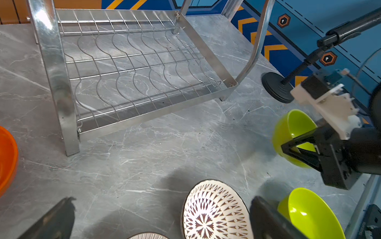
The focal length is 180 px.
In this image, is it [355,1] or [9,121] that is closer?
[9,121]

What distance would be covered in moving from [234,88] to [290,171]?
0.727ft

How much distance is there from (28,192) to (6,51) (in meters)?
0.276

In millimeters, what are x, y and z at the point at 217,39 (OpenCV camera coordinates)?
(94, -278, 672)

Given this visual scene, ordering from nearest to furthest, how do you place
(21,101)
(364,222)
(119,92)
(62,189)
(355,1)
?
1. (62,189)
2. (21,101)
3. (119,92)
4. (364,222)
5. (355,1)

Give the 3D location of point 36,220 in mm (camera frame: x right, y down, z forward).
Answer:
(-205, 126, 227)

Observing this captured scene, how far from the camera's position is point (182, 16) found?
1.731 ft

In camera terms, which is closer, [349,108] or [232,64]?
[349,108]

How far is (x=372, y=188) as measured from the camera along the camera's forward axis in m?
0.574

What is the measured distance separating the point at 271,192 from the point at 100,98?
0.399 m

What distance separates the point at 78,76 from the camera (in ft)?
1.157

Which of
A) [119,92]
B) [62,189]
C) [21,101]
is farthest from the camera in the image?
[119,92]

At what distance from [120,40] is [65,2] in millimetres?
158

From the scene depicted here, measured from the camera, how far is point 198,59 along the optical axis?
0.554m

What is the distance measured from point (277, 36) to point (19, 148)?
2.803ft

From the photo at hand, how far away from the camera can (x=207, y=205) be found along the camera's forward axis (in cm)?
32.5

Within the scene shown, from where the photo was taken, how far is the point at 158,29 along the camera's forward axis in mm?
536

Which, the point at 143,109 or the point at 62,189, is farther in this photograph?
the point at 143,109

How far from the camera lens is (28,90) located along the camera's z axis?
29.5 centimetres

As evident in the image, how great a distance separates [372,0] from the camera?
560mm

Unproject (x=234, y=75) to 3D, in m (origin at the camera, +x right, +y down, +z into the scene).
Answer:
(0.133, -0.129, 0.588)

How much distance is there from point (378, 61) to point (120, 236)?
78.1 cm

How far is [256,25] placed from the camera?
31.19 inches
